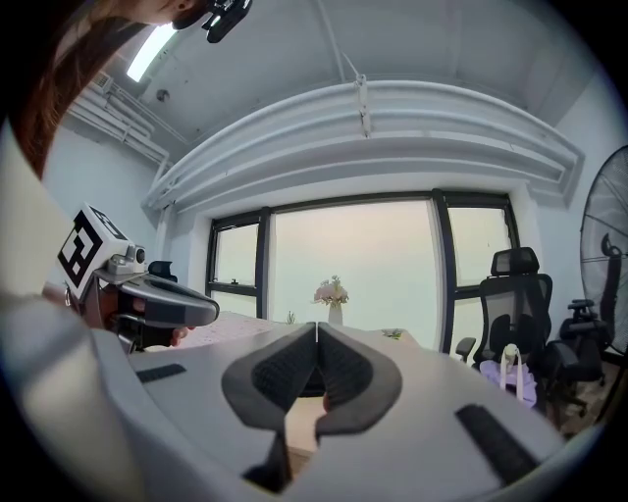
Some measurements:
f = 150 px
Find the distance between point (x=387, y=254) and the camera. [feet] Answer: About 4.0 ft
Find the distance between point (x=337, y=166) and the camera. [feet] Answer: About 3.6 ft
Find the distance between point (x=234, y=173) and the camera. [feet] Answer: About 4.1 ft
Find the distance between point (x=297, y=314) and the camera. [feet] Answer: About 4.5 ft
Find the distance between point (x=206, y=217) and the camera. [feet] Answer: About 5.7 ft
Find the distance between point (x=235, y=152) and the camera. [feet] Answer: About 3.2 ft
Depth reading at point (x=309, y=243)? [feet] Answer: About 4.7 ft
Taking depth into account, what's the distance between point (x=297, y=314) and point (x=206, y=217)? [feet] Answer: About 5.8 ft
